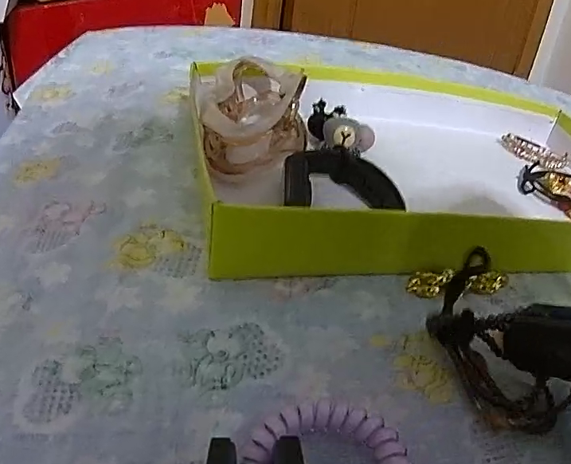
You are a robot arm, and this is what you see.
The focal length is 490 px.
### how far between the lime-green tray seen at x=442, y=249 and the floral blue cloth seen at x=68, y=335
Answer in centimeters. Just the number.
14.3

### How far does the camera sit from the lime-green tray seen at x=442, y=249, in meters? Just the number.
0.188

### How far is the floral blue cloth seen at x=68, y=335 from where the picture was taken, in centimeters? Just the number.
14.9

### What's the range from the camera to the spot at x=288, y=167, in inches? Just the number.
8.3

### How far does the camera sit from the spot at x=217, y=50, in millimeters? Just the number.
396

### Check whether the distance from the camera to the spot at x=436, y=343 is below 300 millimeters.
yes

